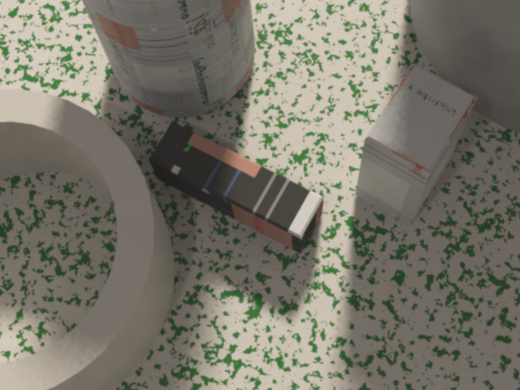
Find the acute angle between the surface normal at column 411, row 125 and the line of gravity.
~0°

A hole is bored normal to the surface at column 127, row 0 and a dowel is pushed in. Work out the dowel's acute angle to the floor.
~0°

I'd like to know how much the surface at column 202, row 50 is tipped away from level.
~90°

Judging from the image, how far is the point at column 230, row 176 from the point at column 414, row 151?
~7cm

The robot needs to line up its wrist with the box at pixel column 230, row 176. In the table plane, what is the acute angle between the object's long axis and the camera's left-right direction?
~29°

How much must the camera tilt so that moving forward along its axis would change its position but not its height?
~72°

